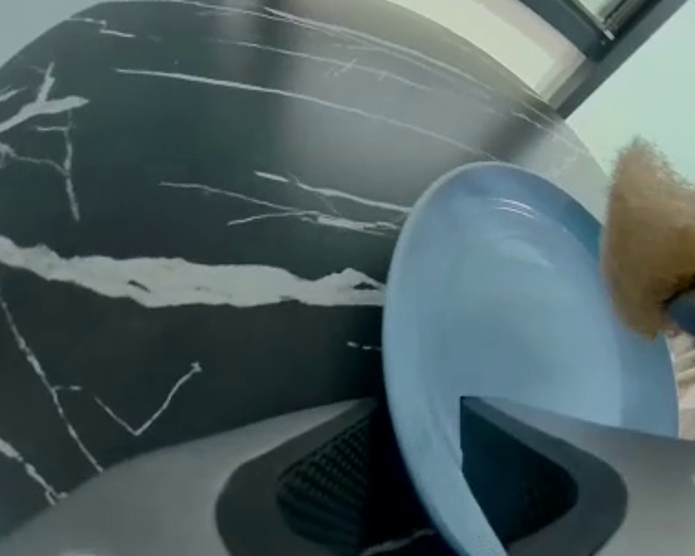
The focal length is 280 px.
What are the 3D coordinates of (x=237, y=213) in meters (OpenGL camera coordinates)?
(-0.053, 0.030, -0.131)

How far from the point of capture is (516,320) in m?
0.13

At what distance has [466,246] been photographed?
0.14m

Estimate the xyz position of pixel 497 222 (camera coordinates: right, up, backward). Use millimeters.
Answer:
(87, 33, -144)

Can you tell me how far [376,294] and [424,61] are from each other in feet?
1.03

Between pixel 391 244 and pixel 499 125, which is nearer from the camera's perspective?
pixel 391 244

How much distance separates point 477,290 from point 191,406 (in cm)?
13.6

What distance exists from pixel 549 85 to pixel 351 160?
97.7 centimetres

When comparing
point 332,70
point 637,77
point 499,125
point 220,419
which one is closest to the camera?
point 220,419

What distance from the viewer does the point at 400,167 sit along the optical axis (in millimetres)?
174

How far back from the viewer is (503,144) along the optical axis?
23.7 cm

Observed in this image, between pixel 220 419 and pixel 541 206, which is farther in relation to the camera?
pixel 541 206

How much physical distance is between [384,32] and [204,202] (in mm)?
338

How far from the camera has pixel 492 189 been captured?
0.14m

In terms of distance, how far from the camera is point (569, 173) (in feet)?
0.89

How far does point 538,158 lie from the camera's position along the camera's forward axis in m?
0.25

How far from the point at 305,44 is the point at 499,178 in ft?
0.72

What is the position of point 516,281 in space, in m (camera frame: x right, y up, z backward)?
(0.095, -0.003, -0.137)

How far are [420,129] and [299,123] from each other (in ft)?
0.32

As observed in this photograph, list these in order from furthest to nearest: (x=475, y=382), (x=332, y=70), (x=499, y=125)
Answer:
(x=499, y=125) → (x=332, y=70) → (x=475, y=382)

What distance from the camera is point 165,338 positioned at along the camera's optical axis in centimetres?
10.2

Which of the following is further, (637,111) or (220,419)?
(637,111)

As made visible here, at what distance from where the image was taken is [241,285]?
118 millimetres
